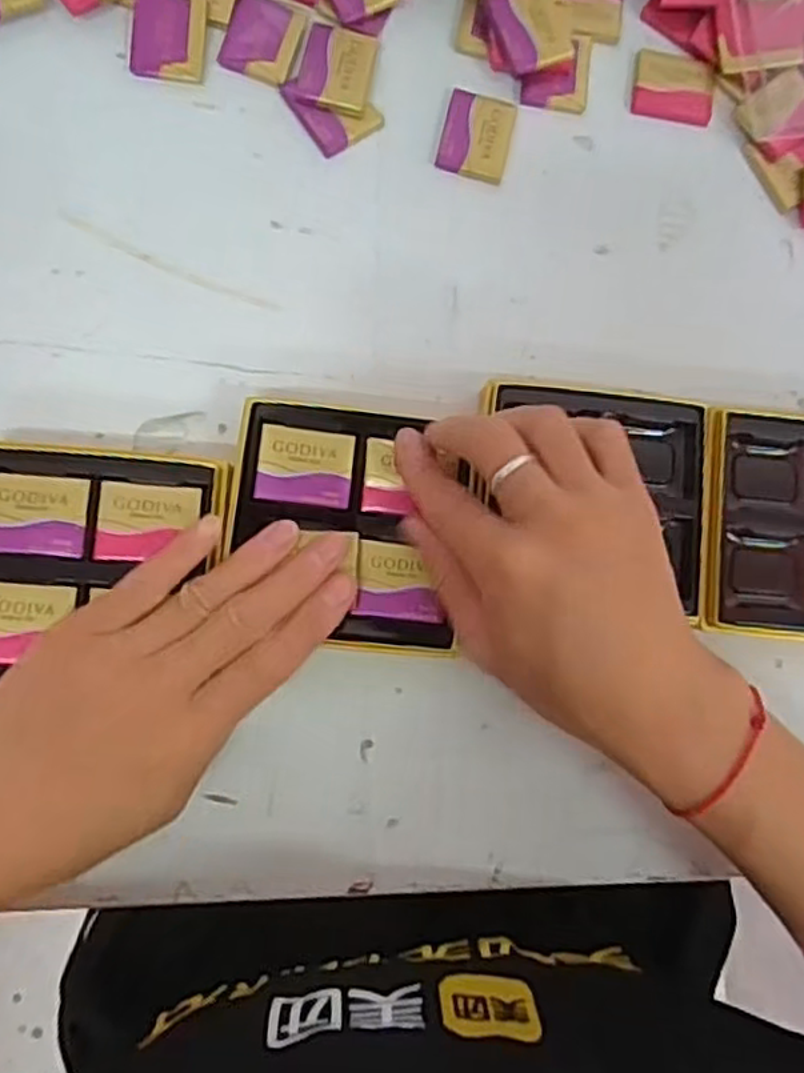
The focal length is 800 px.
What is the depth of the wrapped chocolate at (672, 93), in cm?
39.0
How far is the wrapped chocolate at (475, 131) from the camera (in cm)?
37.5
